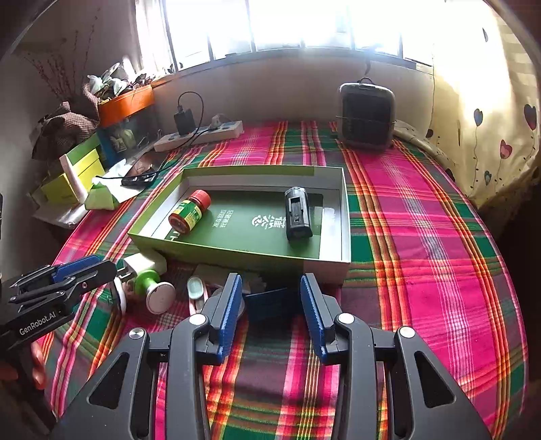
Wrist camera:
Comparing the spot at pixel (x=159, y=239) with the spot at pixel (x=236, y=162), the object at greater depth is the spot at pixel (x=236, y=162).
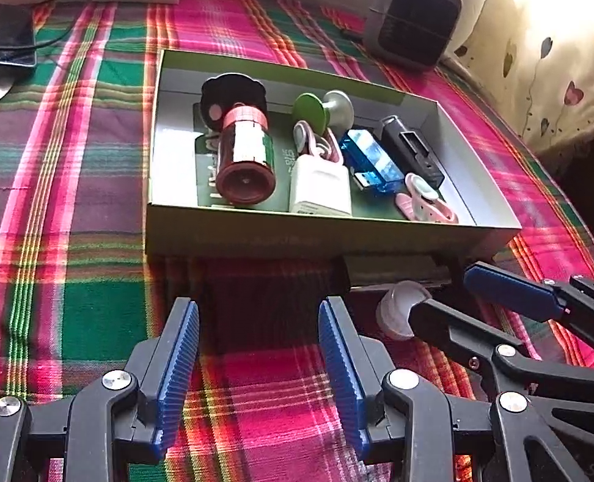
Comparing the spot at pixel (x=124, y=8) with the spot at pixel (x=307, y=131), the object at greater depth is the spot at pixel (x=124, y=8).
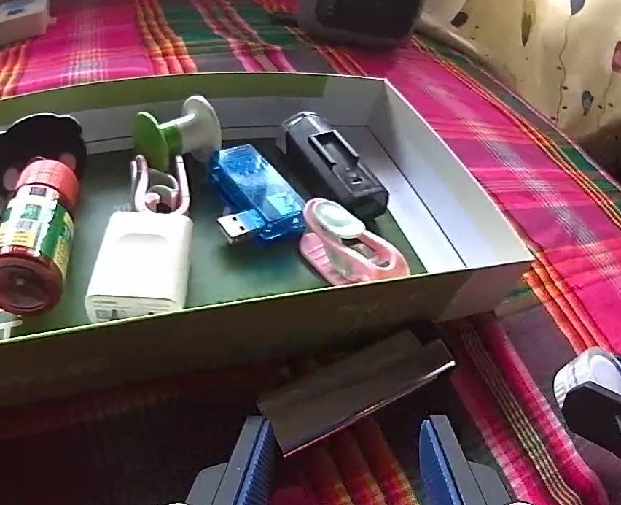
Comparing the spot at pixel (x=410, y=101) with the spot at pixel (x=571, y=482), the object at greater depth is the spot at pixel (x=410, y=101).
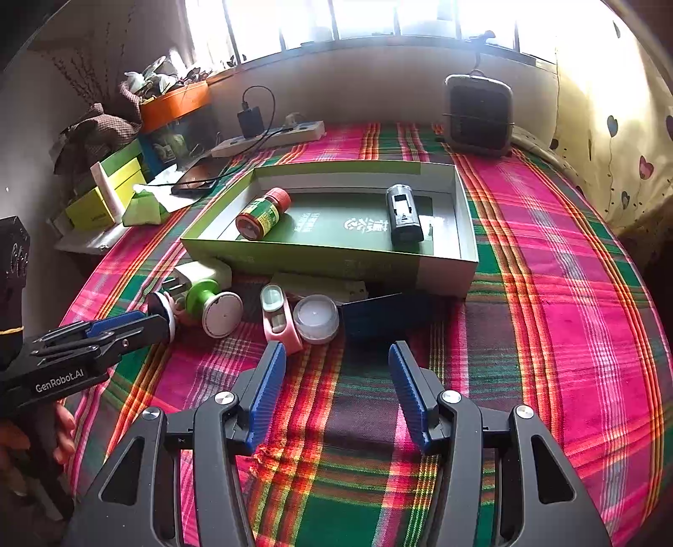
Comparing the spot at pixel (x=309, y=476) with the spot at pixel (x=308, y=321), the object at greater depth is the spot at pixel (x=308, y=321).
